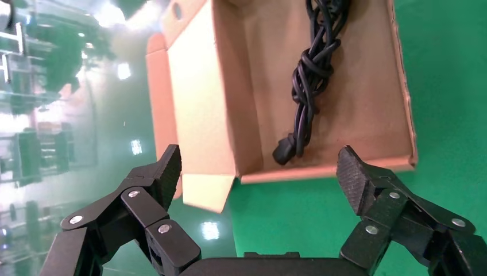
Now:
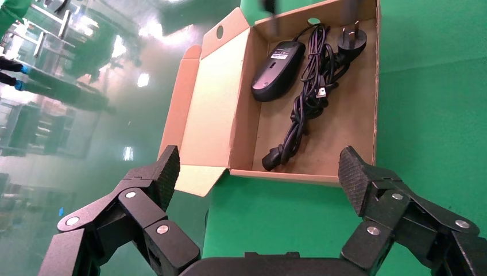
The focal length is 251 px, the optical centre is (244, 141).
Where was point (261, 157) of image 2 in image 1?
[271, 151]
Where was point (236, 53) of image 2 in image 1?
[204, 34]
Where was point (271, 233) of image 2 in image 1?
[304, 231]
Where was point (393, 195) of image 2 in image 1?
on the gripper
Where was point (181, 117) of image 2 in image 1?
[169, 121]
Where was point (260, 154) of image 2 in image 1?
[268, 146]
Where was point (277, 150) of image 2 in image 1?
[287, 142]
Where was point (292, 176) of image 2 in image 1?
[313, 173]
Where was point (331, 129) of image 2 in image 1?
[345, 100]
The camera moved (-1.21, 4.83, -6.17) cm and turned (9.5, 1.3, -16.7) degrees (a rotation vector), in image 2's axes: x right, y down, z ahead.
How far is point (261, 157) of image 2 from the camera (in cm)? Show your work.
In image 1: (271, 151)
Lens distortion: small
With the camera's turn undone = (271, 151) rotated by (-9.5, -1.3, 16.7) degrees = (256, 199)
Disparity in y = 199 − 157 = 42 px
Pixels from centre = 199 − 141 = 58 px
Depth = (focal length × move down − pixels from centre × move ahead) ÷ disparity = (251 × 4.83 − 58 × (-6.17)) ÷ 42 = (1212.33 − (-357.86)) ÷ 42 = 1570.19 ÷ 42 = 37.4 cm
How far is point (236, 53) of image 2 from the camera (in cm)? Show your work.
In image 1: (204, 34)
Lens distortion: small
With the camera's turn undone = (204, 34) rotated by (-9.5, -1.3, 16.7) degrees = (226, 72)
Disparity in y = 72 − 53 = 19 px
Pixels from centre = 72 − 141 = -69 px
Depth = (focal length × move down − pixels from centre × move ahead) ÷ disparity = (251 × 4.83 − (-69) × (-6.17)) ÷ 19 = (1212.33 − 425.73) ÷ 19 = 786.6 ÷ 19 = 41.4 cm
